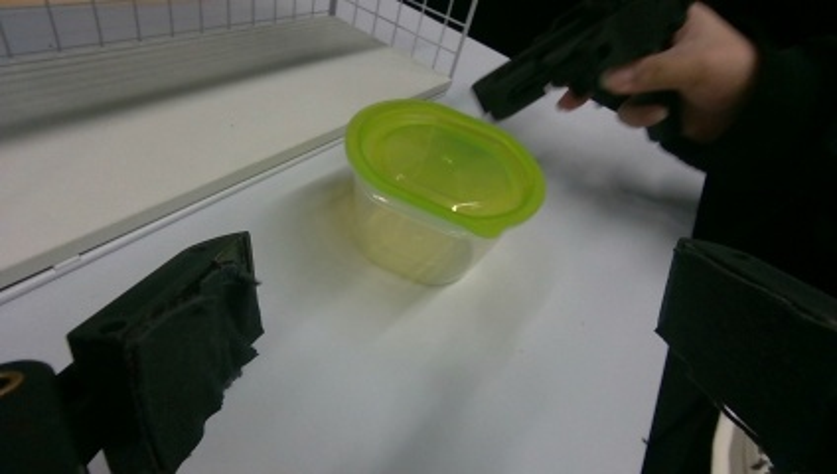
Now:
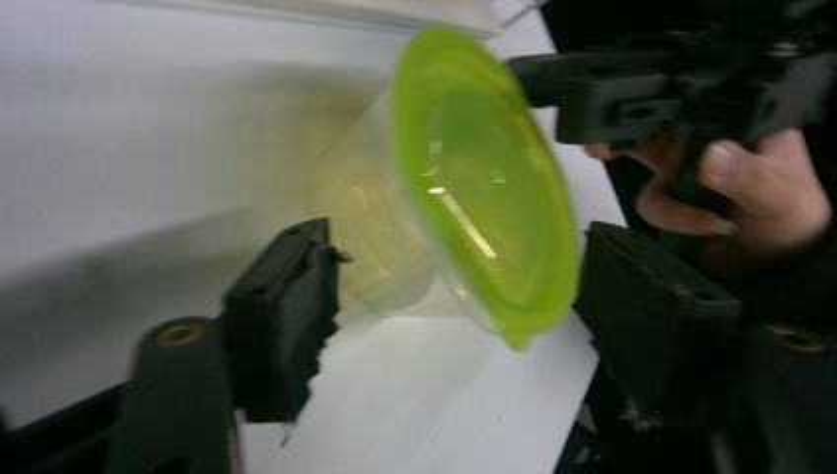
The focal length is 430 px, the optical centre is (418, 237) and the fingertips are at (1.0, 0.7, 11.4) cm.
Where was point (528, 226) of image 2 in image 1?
[491, 171]
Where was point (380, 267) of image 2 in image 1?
[425, 261]
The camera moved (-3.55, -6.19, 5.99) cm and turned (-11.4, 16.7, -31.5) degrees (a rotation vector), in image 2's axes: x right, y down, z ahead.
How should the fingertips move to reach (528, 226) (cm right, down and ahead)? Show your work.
Match in image 1: (491, 171)
Lens distortion: small
Corrected for the turn = (491, 171) rotated by (11.4, -16.7, 31.5) degrees = (419, 101)
Shift in y = 101 - 226 = -125 px
Pixels from centre = 101 - 237 = -136 px
Depth = (focal length · move down - pixels from centre · move ahead) / shift = (430 · (-6.19) - (-136) · 5.99) / (-125) = (-2661.7 - (-814.64)) / (-125) = -1847.06 / (-125) = 14.8 cm
Right of the camera = (x - centre x) · depth / focal length = (528 - 418) · 14.8 / 430 = 3.8 cm
Down from the camera = (y - centre y) · depth / focal length = (226 - 237) · 14.8 / 430 = -0.4 cm
From the fingertips = (right, down, depth) - fingertips = (3.8, -0.4, 14.8) - (1.0, 0.7, 11.4) = (2.8, -1.1, 3.4) cm
Would closing now pinch that exact spot? no
